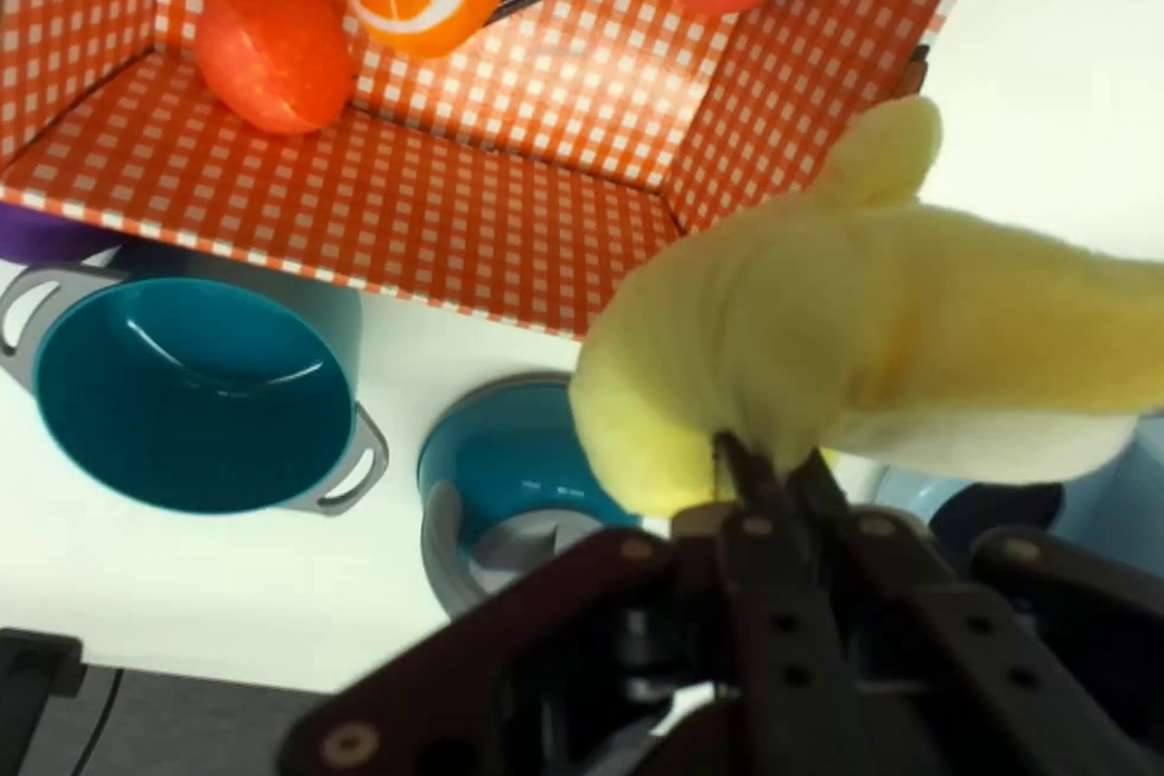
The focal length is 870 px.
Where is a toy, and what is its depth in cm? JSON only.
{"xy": [273, 46], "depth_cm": 28.4}
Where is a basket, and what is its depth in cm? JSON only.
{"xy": [527, 157], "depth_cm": 37.6}
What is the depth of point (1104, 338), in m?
0.139
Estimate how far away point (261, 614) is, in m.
0.524
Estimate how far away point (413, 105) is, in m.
0.355
